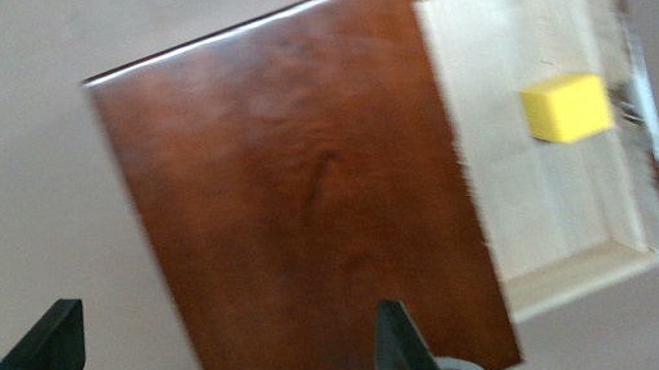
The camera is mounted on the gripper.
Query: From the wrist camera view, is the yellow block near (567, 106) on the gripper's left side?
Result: no
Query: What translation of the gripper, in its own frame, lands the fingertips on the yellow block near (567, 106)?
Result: right by 28.0 cm, up by 5.4 cm and forward by 27.8 cm
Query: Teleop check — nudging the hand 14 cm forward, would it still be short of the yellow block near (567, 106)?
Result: yes
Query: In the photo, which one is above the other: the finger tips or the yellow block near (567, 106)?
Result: the yellow block near (567, 106)
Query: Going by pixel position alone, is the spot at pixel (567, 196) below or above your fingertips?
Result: above
